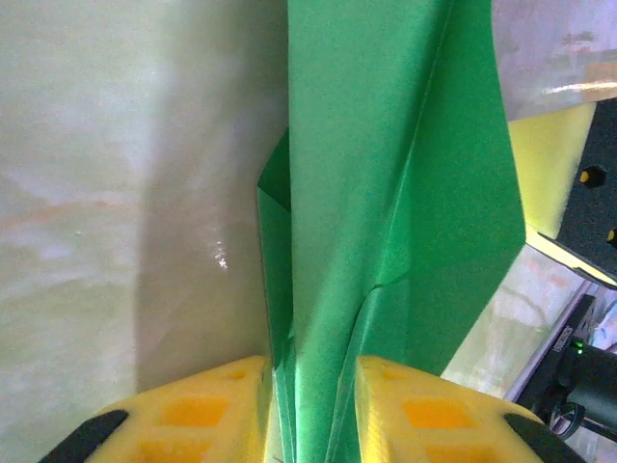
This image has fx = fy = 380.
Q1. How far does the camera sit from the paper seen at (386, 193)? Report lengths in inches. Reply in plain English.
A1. Relative to the camera, the paper seen at (386, 193) sits at a depth of 4.0 inches.

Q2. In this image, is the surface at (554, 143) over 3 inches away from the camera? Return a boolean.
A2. True

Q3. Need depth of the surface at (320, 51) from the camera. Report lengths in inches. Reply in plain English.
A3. Seen from the camera, the surface at (320, 51) lies at a depth of 3.2 inches.

